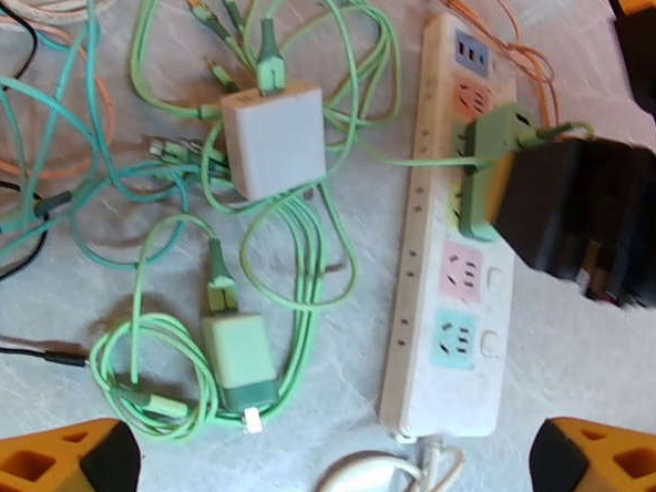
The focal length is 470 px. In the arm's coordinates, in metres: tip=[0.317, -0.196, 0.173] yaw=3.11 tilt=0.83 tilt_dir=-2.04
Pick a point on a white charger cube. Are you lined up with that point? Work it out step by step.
White charger cube: at (273, 141)
Going straight down, the gripper lands at: (209, 378)
Offset right in the image ≈ 0.023 m
Offset up in the image ≈ 0.117 m
Image right, in the arm's axes = (cos(yaw), sin(yaw)) = (cos(3.11), sin(3.11)) = (-1.000, 0.032)
Image up, in the arm's axes = (-sin(yaw), cos(yaw)) = (-0.032, -1.000)
Move = offset right × image right + offset up × image up = 0.023 × (-1.000, 0.032) + 0.117 × (-0.032, -1.000) = (-0.027, -0.116) m
Target = tip + move = (0.317, -0.196) + (-0.027, -0.116) = (0.290, -0.312) m
Distance to move = √((-0.027)² + (-0.116)²) = 0.119 m
Lined up (within 0.02 m)? 0.119 ≥ 0.02, so no
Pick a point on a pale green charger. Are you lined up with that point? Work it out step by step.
Pale green charger: at (239, 357)
Going straight down, the gripper lands at: (209, 378)
Offset right in the image ≈ 0.012 m
Offset up in the image ≈ 0.012 m
Image right, in the arm's axes = (cos(yaw), sin(yaw)) = (cos(3.11), sin(3.11)) = (-1.000, 0.032)
Image up, in the arm's axes = (-sin(yaw), cos(yaw)) = (-0.032, -1.000)
Move = offset right × image right + offset up × image up = 0.012 × (-1.000, 0.032) + 0.012 × (-0.032, -1.000) = (-0.012, -0.012) m
Target = tip + move = (0.317, -0.196) + (-0.012, -0.012) = (0.305, -0.208) m
Distance to move = √((-0.012)² + (-0.012)²) = 0.017 m
Lined up (within 0.02 m)? 0.017 < 0.02, so yes
